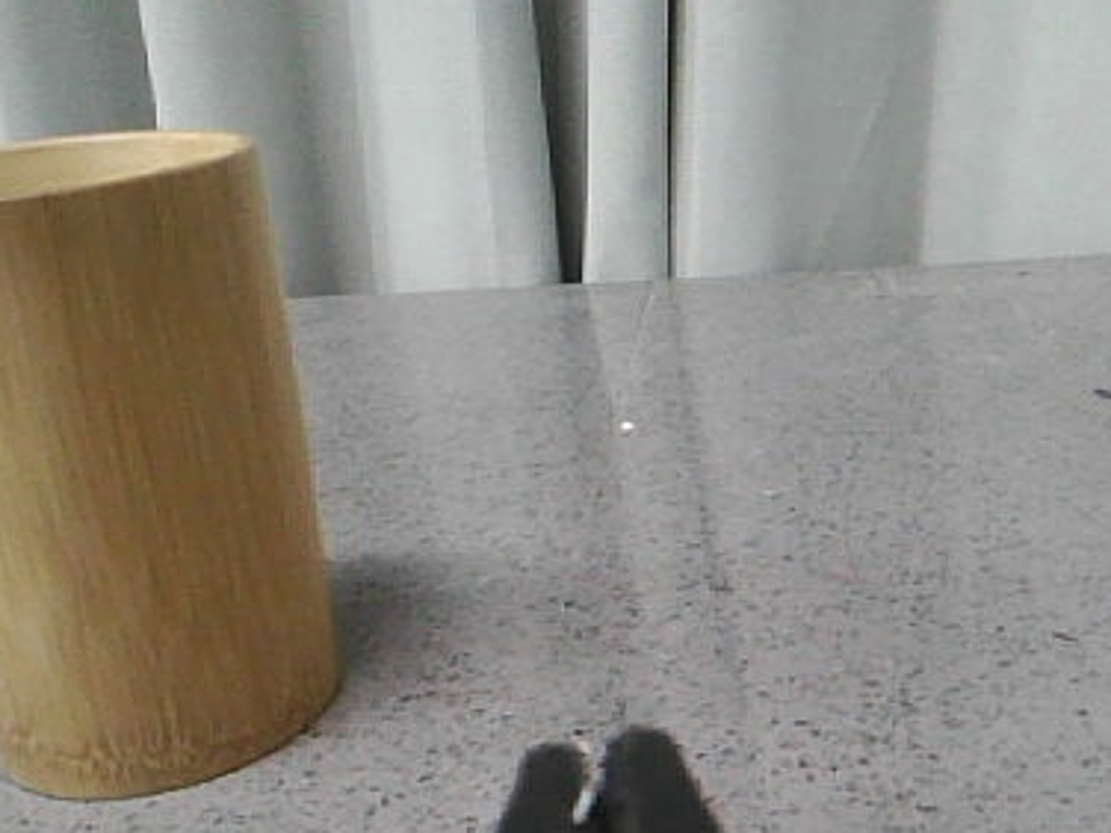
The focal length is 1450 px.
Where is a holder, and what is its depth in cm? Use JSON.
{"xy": [98, 456], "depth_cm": 27.9}
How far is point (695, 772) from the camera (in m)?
0.301
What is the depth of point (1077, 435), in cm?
46.0
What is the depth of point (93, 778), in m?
0.305
